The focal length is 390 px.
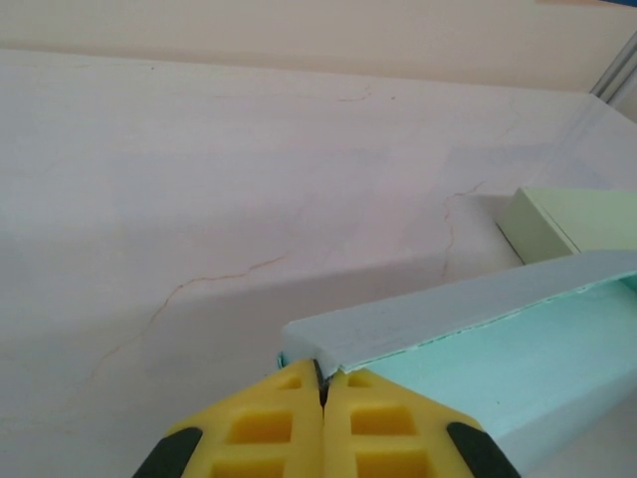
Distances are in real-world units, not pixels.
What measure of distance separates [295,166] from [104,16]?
0.786ft

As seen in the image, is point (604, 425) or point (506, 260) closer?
point (604, 425)

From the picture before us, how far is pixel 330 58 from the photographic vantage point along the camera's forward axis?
1.572 ft

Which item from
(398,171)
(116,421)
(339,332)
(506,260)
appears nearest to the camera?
(339,332)

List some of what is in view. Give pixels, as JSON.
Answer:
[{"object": "box wall", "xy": [478, 334]}]

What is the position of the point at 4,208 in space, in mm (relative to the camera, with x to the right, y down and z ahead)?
(-193, -18, 237)

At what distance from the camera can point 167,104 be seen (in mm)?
354

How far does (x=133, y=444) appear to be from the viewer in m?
0.17

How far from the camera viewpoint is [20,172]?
0.850 ft

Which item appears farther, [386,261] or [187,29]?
[187,29]

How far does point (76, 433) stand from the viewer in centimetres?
16.7

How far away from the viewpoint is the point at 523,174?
415 mm

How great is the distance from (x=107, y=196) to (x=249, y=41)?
0.859ft

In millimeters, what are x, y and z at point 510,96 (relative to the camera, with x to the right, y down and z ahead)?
(280, -208, 569)

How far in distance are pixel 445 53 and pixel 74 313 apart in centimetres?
53.1

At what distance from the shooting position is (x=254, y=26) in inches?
16.59

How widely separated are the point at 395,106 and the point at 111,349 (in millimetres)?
389

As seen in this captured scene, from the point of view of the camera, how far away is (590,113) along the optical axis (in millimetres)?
602
